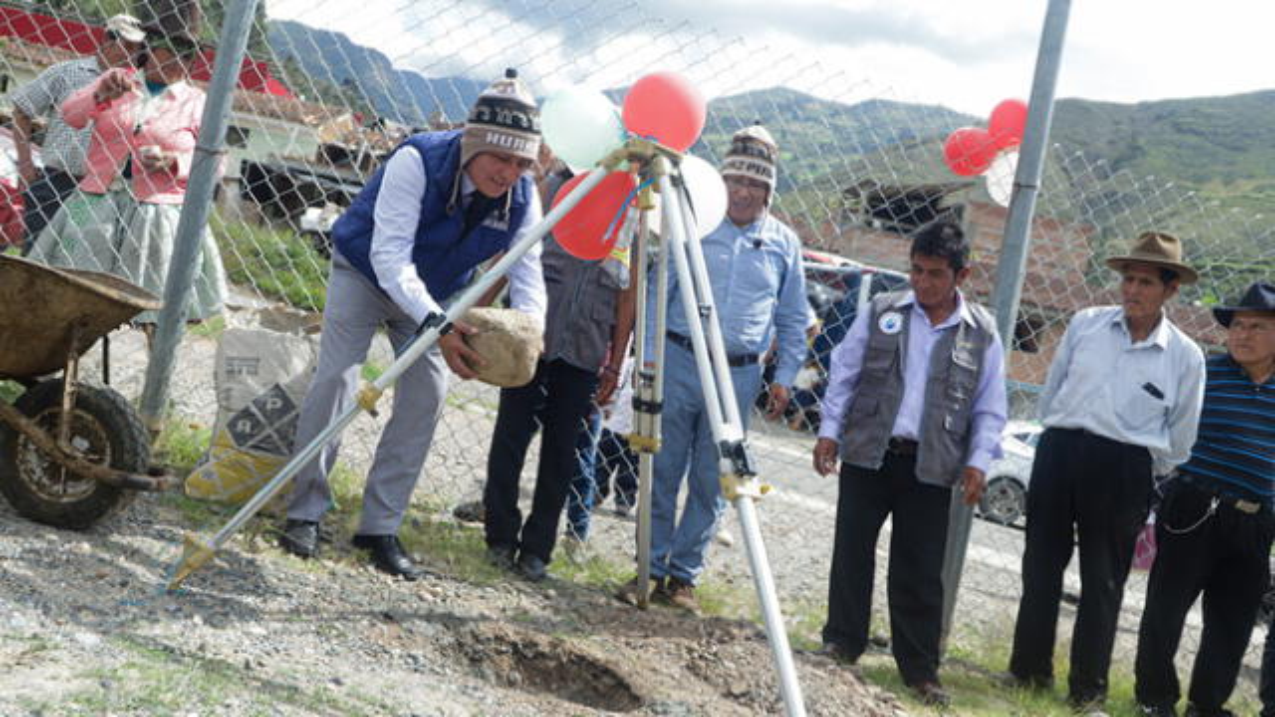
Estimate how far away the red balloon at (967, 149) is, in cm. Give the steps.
Endpoints: (942, 151), (998, 151)
Real size ≈ 24.4 cm
Size in pixels = 998 − 942 = 56 px
Focal length ≈ 1030 px
Depth = focal length × real size ÷ size in pixels = 1030 × 24.4 ÷ 56 = 448.8 cm
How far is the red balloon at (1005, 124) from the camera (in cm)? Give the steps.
Endpoints: (1007, 98), (1007, 149)
Real size ≈ 21.8 cm
Size in pixels = 149 − 98 = 51 px
Depth = focal length × real size ÷ size in pixels = 1030 × 21.8 ÷ 51 = 440.3 cm
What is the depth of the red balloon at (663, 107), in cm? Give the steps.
Endpoints: (624, 95), (704, 126)
Real size ≈ 28.9 cm
Size in pixels = √((704 − 624)² + (126 − 95)²) = 86 px
Depth = focal length × real size ÷ size in pixels = 1030 × 28.9 ÷ 86 = 346.1 cm
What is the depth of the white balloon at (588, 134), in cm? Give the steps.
Endpoints: (540, 131), (625, 131)
Real size ≈ 29.7 cm
Size in pixels = 625 − 540 = 85 px
Depth = focal length × real size ÷ size in pixels = 1030 × 29.7 ÷ 85 = 359.9 cm
